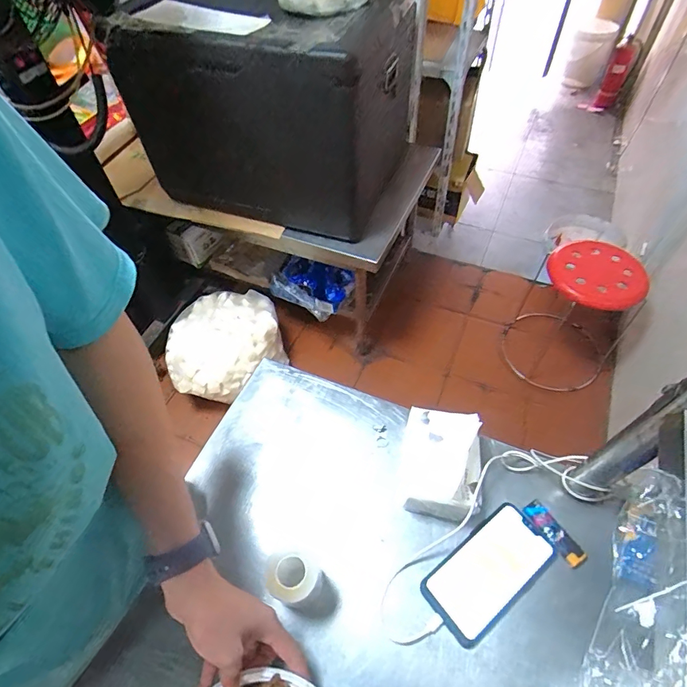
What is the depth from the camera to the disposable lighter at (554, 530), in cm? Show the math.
Edge pixels: (527, 504), (582, 563)
True span parallel to the image plane: about 9.9 cm
Span in the image = sqrt((582 - 527)^2 + (563 - 504)^2) = 81 px
Focal length: about 430 px
Distance = focal length * true span / span in the image = 430 * 9.9 / 81 = 52.6 cm
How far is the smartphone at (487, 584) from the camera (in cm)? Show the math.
Edge pixels: (442, 620), (535, 528)
True span parallel to the image plane: about 15.3 cm
Span in the image = sqrt((535 - 442)^2 + (620 - 528)^2) = 131 px
Distance = focal length * true span / span in the image = 430 * 15.3 / 131 = 50.2 cm
